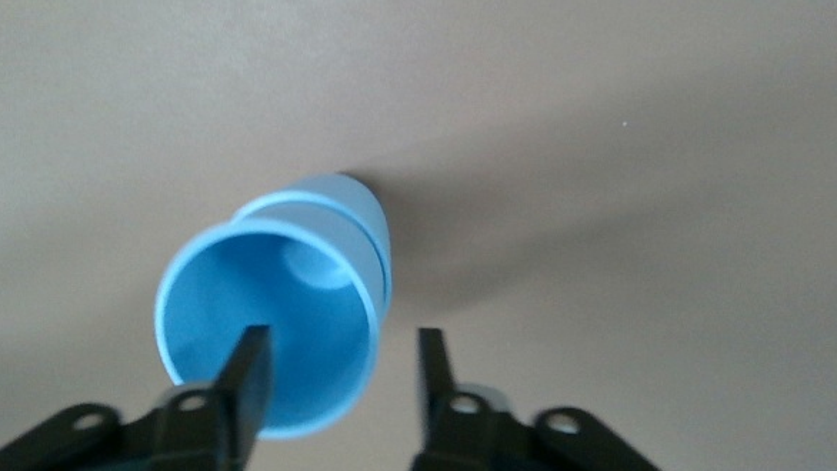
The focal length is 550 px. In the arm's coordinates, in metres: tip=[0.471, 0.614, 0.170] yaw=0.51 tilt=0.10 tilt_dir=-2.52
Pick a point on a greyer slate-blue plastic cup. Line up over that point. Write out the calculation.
Greyer slate-blue plastic cup: pixel (353, 207)
Spot straight below the gripper: (371, 281)
Offset right in the image ≈ -0.011 m
Offset up in the image ≈ 0.025 m
Image right, in the arm's axes = (cos(yaw), sin(yaw)) = (cos(0.51), sin(0.51)) = (0.873, 0.488)
Image up, in the arm's axes = (-sin(yaw), cos(yaw)) = (-0.488, 0.873)
Move = offset right · image right + offset up · image up = -0.011 · (0.873, 0.488) + 0.025 · (-0.488, 0.873) = (-0.022, 0.016) m
New position = tip + move = (0.471, 0.614) + (-0.022, 0.016) = (0.449, 0.630) m
Length of the move = √((-0.022)² + 0.016²) = 0.027 m
Already lined up (within 0.02 m)? 0.027 ≥ 0.02, so no
